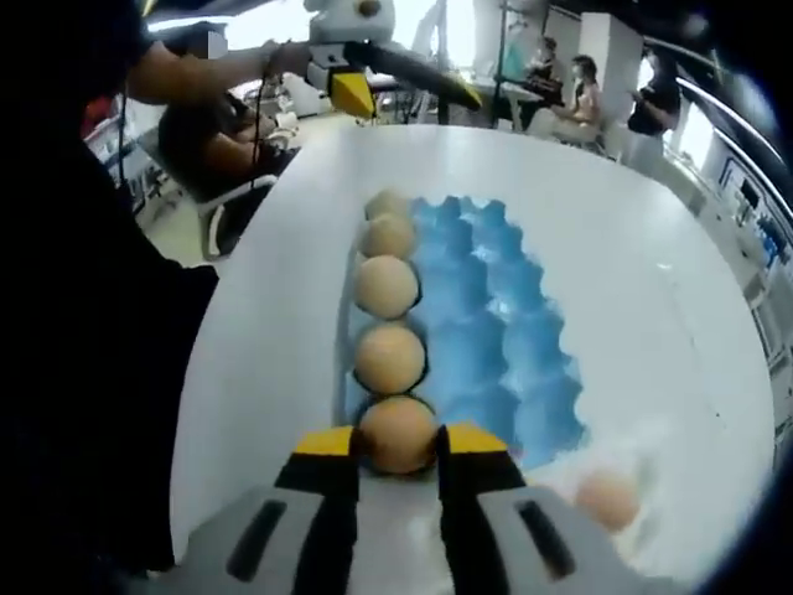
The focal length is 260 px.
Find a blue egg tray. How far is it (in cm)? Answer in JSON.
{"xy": [499, 374], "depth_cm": 13.6}
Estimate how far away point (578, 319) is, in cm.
18.8
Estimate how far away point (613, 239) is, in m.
0.257
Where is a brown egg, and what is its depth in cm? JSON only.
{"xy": [398, 427], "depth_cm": 10.0}
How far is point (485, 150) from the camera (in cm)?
39.8
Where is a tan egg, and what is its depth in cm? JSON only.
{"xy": [389, 353], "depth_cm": 12.8}
